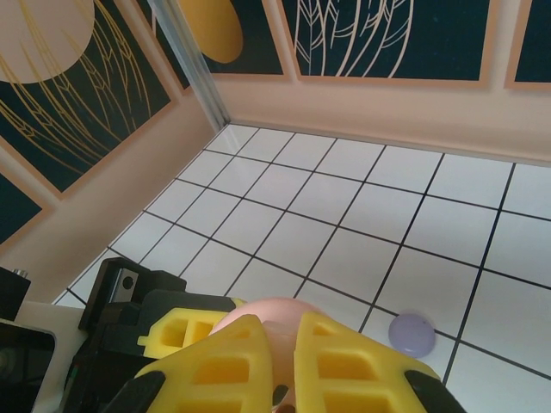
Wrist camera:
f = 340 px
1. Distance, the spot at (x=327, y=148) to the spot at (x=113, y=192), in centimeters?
That's roughly 45.6 cm.
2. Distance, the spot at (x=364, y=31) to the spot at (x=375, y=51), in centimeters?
That's roughly 3.5 cm.
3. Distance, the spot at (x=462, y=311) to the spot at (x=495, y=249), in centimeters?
That's roughly 9.9 cm.
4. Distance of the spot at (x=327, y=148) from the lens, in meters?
0.666 m or so.
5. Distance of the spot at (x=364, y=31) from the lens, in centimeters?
Estimated at 52.5 cm.
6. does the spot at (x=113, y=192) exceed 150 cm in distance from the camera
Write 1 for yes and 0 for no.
0
